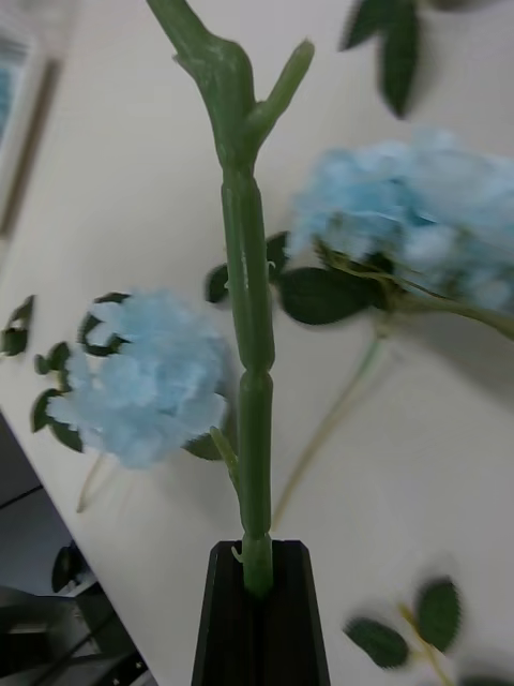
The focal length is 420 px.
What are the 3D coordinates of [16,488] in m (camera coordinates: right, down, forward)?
(-1.299, 0.796, 2.307)

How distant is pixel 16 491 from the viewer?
230.3cm

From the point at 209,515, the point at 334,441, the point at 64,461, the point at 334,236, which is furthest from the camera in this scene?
the point at 64,461

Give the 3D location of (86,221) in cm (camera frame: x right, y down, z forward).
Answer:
(-21.8, -16.3, 55.3)

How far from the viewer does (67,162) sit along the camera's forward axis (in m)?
0.601

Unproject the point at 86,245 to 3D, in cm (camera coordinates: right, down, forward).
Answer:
(-21.6, -12.9, 54.8)

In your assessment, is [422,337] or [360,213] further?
[422,337]

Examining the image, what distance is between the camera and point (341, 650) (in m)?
0.287

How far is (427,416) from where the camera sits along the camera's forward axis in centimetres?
26.3

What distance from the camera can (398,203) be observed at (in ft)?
0.680

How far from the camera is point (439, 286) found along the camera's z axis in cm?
22.2

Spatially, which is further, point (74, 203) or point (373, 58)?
point (74, 203)

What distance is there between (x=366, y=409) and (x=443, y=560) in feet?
0.328

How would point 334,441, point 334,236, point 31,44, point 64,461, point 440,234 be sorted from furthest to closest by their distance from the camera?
point 31,44, point 64,461, point 334,441, point 334,236, point 440,234

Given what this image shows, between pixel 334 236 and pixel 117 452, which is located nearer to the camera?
pixel 334 236

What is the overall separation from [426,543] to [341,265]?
179 millimetres

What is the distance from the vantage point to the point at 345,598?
0.943ft

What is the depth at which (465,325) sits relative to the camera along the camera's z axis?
0.254m

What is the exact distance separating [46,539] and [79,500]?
1.912m

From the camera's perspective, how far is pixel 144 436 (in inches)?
12.52

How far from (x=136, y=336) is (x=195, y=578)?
0.742 ft

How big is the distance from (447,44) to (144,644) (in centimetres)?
56.8

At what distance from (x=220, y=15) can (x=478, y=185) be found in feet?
1.234
